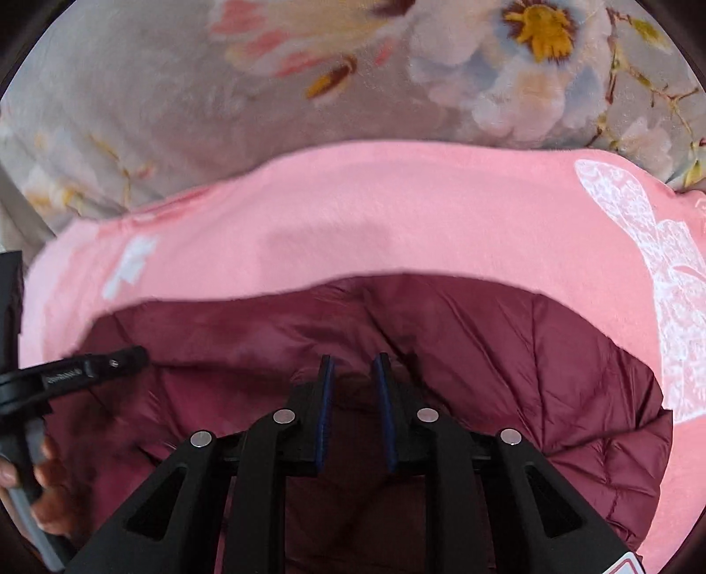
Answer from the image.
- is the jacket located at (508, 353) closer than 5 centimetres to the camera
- no
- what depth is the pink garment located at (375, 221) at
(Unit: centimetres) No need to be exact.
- From the viewpoint of this photo, the pink garment located at (375, 221) is 18 centimetres away.
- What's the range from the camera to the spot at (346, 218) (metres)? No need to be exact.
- The range from the camera to the spot at (346, 218) is 0.19 metres.
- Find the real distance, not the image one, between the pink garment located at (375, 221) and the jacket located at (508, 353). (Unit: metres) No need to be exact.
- The pink garment located at (375, 221) and the jacket located at (508, 353) are 0.12 metres apart.
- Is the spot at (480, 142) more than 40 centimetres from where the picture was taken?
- no
